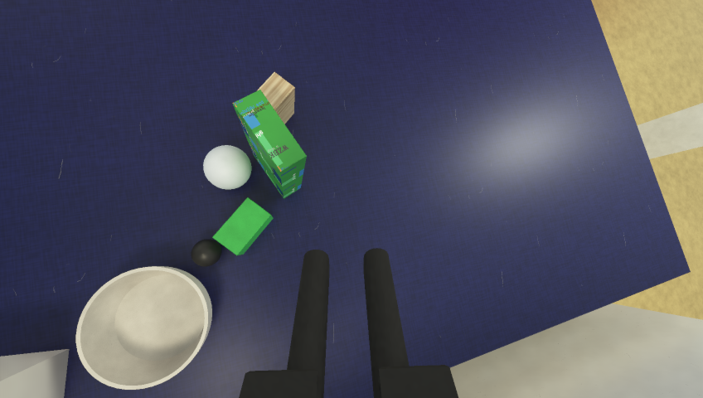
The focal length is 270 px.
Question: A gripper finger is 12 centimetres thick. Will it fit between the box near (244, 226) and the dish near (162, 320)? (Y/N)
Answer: N

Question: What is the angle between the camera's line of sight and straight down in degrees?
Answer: 16

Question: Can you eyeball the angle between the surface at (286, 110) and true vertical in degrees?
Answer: 0

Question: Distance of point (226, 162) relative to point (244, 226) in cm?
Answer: 9

